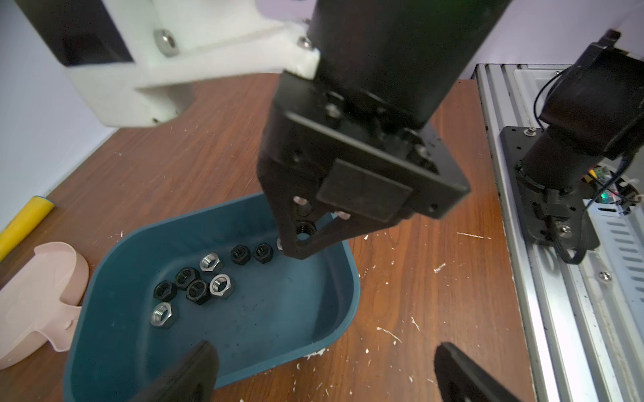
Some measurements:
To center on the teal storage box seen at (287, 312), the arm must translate left.
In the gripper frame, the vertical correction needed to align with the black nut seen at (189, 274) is 9 centimeters down.
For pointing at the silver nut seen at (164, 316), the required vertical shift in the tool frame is down.
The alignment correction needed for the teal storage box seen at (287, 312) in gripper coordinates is 4 centimeters left and 11 centimeters down.
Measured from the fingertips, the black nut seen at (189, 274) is 24 centimeters away.
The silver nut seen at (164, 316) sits 24 centimeters from the gripper's fingertips.
